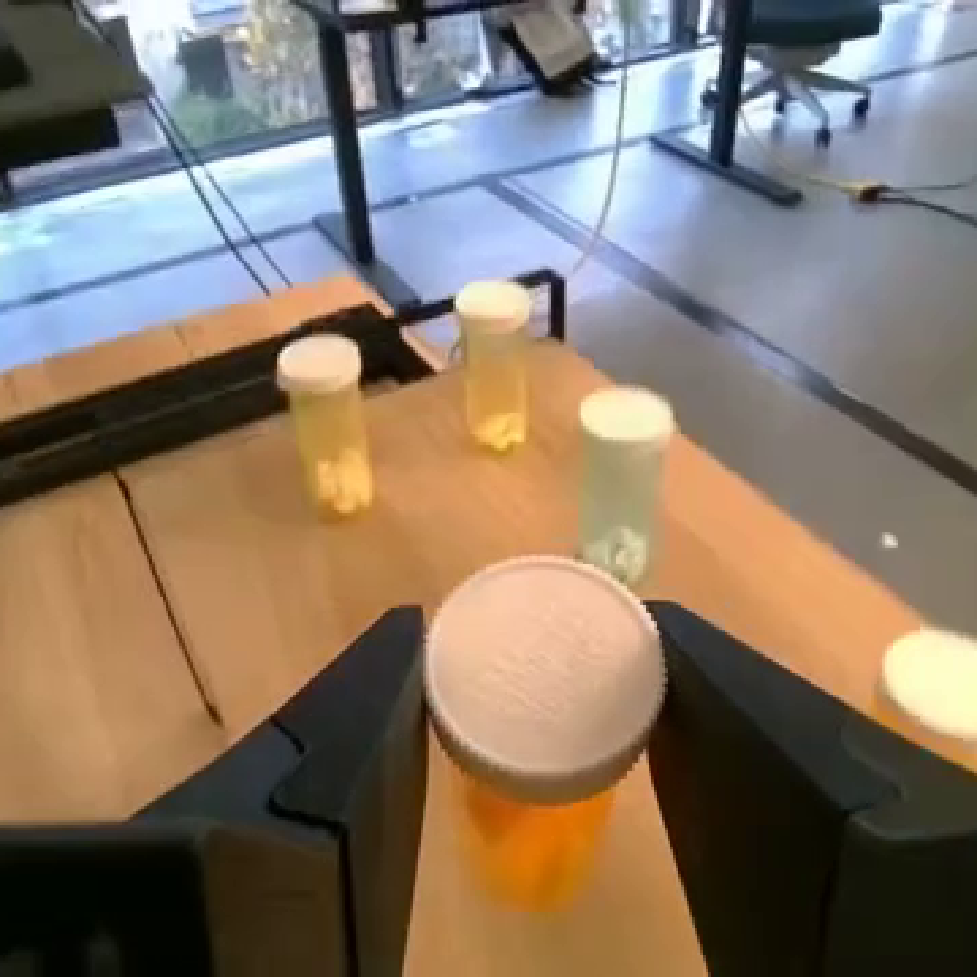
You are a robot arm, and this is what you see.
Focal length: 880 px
(1) Could you tell me how long the yellow bottle at (318,356) is in the real world?
Solution: Approx. 6.6 centimeters.
(2) To pick up the yellow bottle at (318,356), how wide is it across?
Solution: Approx. 2.2 centimeters.
(3) Which is closer: the yellow bottle at (318,356), the white cap at (541,641)?
Solution: The white cap.
